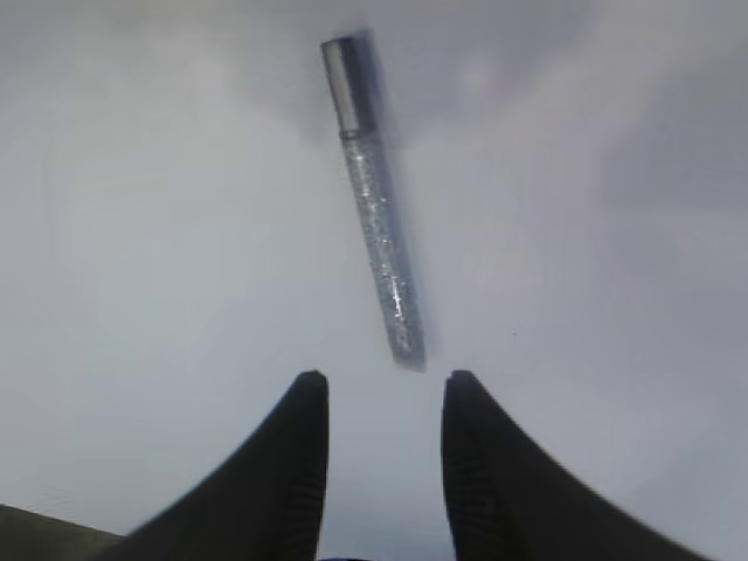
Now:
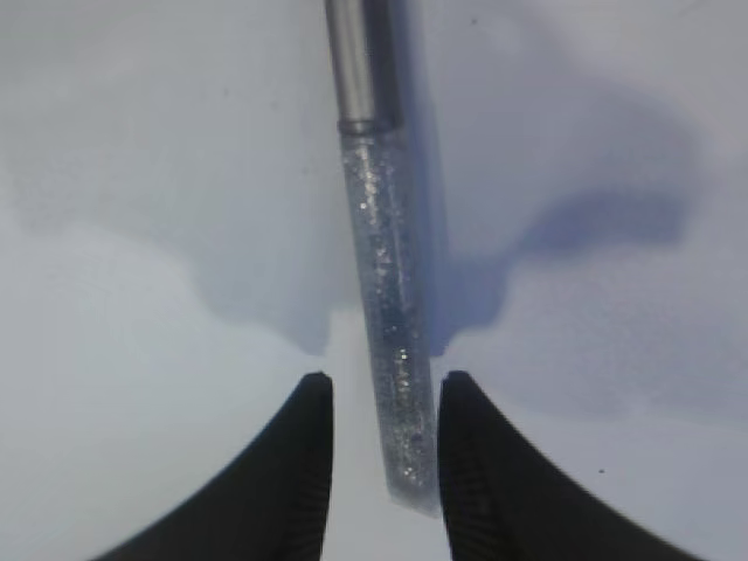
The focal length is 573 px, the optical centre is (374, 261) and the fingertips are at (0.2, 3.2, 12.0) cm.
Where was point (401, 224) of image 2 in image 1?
[380, 187]
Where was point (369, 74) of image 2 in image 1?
[352, 101]
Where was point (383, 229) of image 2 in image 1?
[371, 191]
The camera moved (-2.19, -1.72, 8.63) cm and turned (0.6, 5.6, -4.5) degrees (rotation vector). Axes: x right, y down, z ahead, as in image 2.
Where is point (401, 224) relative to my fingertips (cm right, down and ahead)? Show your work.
Match in image 1: (380, 187)
Lens distortion: small
With the camera's turn undone = (380, 187) rotated by (-0.6, -5.6, 4.5) degrees = (330, 191)
Shift in x = 330 - 401 = -71 px
Pixels from centre = 330 - 374 = -44 px
Depth = (focal length * move right - pixels from centre * move ahead) / shift = (573 * (-2.19) - (-44) * 8.63) / (-71) = (-1254.87 - (-379.72)) / (-71) = -875.15 / (-71) = 12.3 cm
Right of the camera = (x - centre x) * depth / focal length = (401 - 374) * 12.3 / 573 = 0.6 cm
Down from the camera = (y - centre y) * depth / focal length = (224 - 261) * 12.3 / 573 = -0.8 cm
From the fingertips = (right, down, depth) - fingertips = (0.6, -0.8, 12.3) - (0.2, 3.2, 12.0) = (0.4, -4.0, 0.3) cm
Between the fingers? no
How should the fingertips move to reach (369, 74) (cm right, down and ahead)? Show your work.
Match in image 1: (352, 101)
Lens distortion: small
With the camera's turn undone = (352, 101) rotated by (-0.6, -5.6, 4.5) degrees = (308, 103)
Shift in x = 308 - 369 = -61 px
Pixels from centre = 308 - 374 = -66 px
Depth = (focal length * move right - pixels from centre * move ahead) / shift = (573 * (-2.19) - (-66) * 8.63) / (-61) = (-1254.87 - (-569.58)) / (-61) = -685.29 / (-61) = 11.2 cm
Right of the camera = (x - centre x) * depth / focal length = (369 - 374) * 11.2 / 573 = -0.1 cm
Down from the camera = (y - centre y) * depth / focal length = (74 - 261) * 11.2 / 573 = -3.7 cm
From the fingertips = (right, down, depth) - fingertips = (-0.1, -3.7, 11.2) - (0.2, 3.2, 12.0) = (-0.3, -6.9, -0.8) cm
Between the fingers? no
